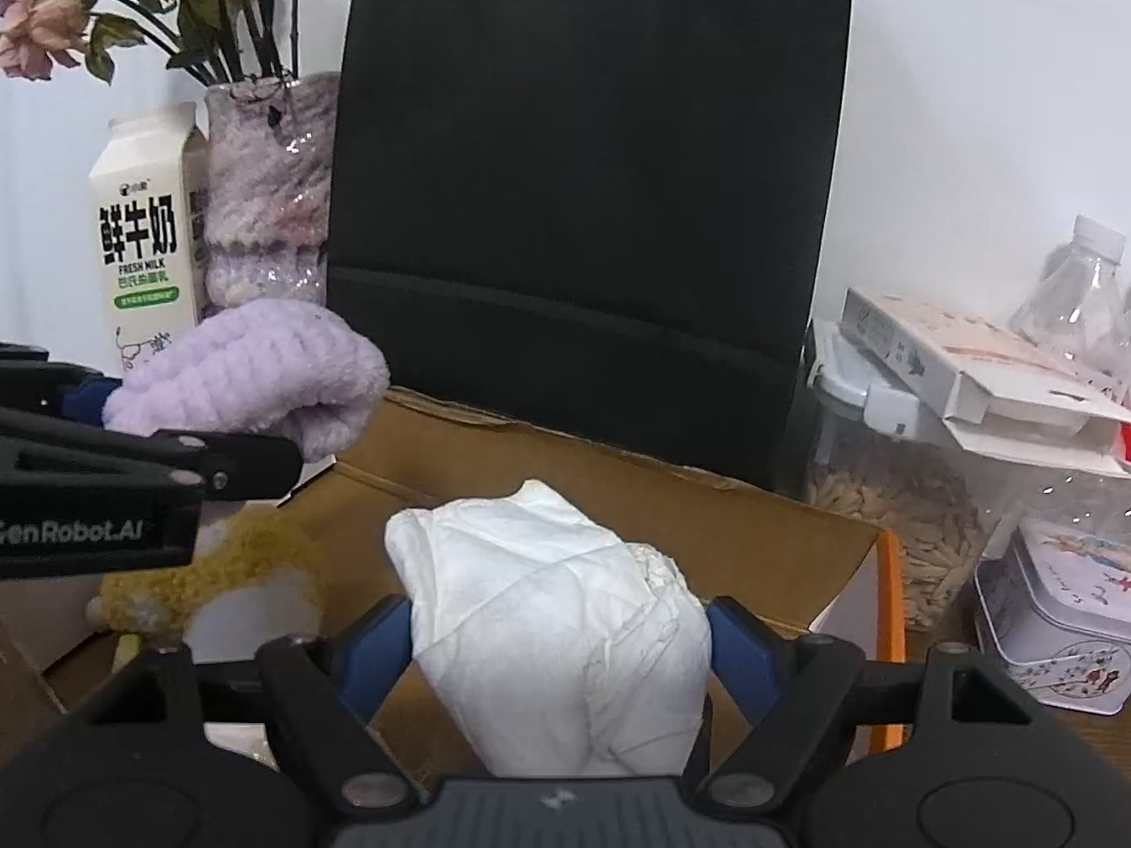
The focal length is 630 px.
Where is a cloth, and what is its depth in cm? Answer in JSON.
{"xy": [561, 640], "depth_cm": 12.6}
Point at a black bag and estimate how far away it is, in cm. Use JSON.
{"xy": [589, 115], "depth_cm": 23.5}
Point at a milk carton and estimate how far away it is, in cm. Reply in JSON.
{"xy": [147, 183], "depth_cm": 29.9}
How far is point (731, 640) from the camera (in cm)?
11.8
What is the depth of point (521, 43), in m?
0.232
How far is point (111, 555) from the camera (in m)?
0.094
